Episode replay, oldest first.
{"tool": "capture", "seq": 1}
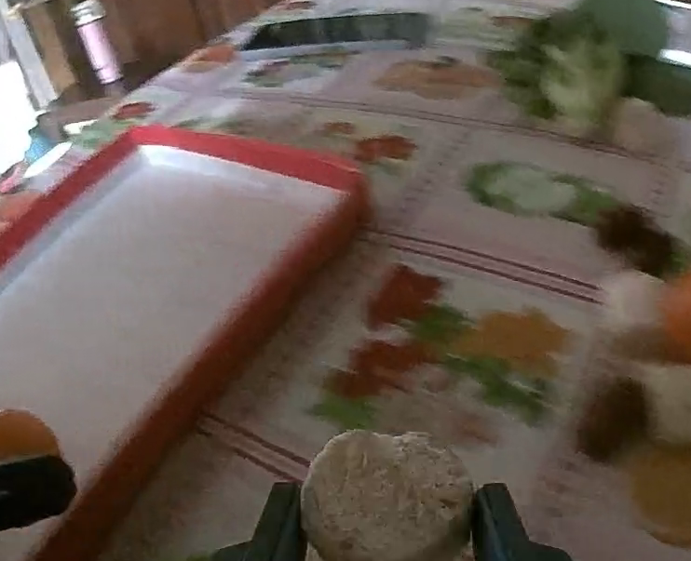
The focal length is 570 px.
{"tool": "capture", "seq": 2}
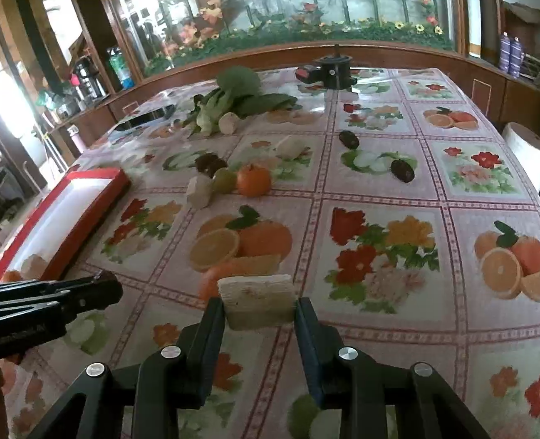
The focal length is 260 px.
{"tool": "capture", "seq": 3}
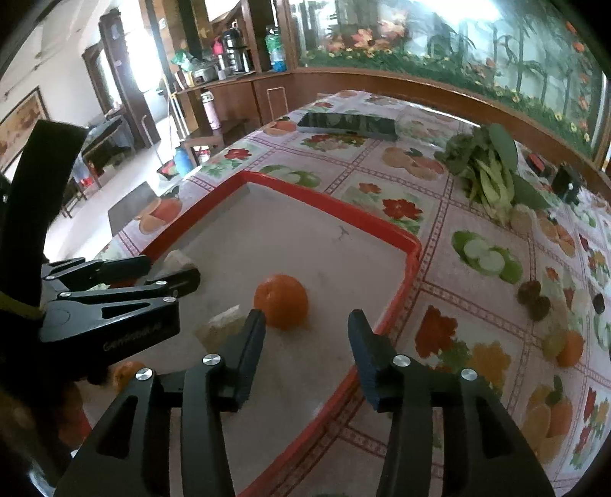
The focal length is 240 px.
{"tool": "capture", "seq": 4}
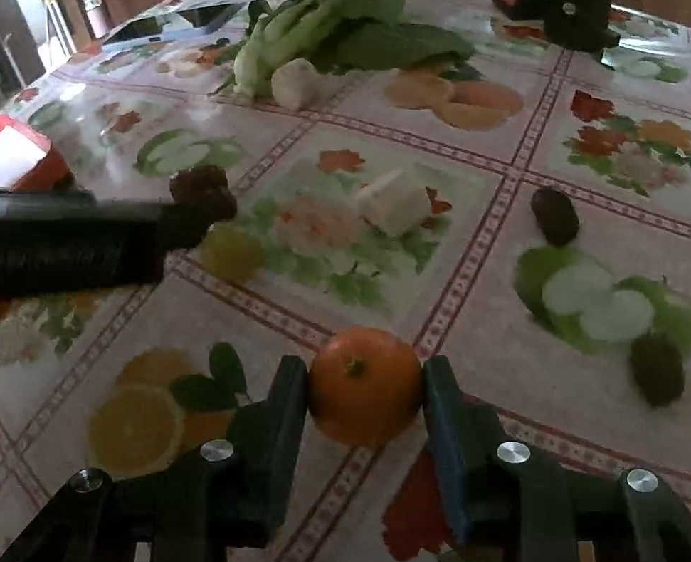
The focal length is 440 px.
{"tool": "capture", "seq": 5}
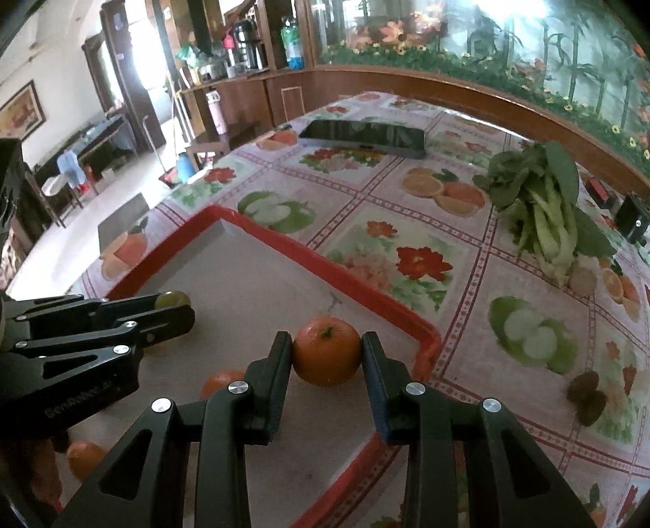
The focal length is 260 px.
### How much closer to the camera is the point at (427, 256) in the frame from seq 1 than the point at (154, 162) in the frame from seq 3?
195.3 cm.

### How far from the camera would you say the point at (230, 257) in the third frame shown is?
~20.4 cm.

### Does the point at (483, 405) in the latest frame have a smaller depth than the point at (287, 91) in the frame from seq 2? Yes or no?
Yes.

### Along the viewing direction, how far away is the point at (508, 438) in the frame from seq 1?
~19.1 cm.

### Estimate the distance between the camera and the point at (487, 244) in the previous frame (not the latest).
~17.8 cm.

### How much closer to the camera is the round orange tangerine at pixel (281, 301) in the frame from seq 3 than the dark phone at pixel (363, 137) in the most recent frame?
15.9 cm.

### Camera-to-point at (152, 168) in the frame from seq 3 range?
~213.6 cm.

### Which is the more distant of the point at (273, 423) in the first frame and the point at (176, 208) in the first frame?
The point at (176, 208) in the first frame.

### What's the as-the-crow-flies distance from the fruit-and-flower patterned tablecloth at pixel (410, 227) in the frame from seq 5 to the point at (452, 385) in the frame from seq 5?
~12.7 cm.

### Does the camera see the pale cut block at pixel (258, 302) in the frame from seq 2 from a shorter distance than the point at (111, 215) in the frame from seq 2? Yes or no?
Yes.

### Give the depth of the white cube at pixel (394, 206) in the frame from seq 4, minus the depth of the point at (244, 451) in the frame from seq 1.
-3.4 cm.

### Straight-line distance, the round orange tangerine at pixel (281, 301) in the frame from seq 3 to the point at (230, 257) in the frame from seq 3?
~8.5 cm.

